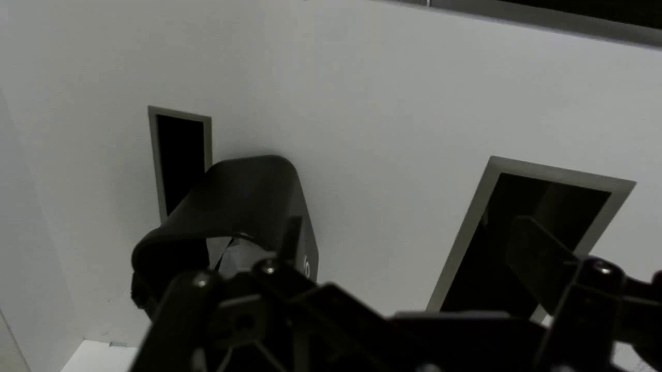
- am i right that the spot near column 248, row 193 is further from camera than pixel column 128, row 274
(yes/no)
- No
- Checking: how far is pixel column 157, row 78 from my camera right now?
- Roughly 0.401m
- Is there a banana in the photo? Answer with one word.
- No
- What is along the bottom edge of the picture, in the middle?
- Black gripper parts
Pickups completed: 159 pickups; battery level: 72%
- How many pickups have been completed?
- 159 pickups
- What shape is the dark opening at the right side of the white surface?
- It is a four-sided, roughly rectangular shape that looks slanted from this angle.
